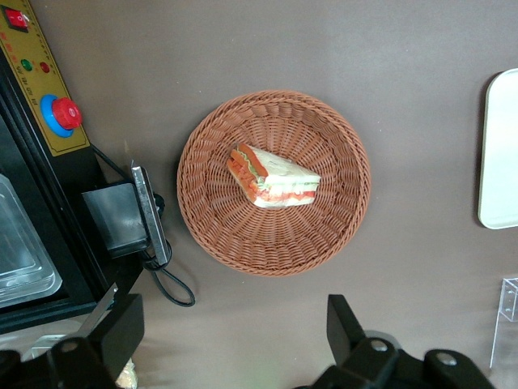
- In the wrist view, how should the gripper be shifted to sit in line with the sandwich? A rough figure will do.
- 3 centimetres right, 4 centimetres up.
- how far left right up down to get on the red button
A rough figure will do.
- 25 centimetres left, 12 centimetres up.
- Would you say the round reddish-brown wicker basket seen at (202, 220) is less than 26 centimetres from the gripper's fingertips? (yes/no)
- No.
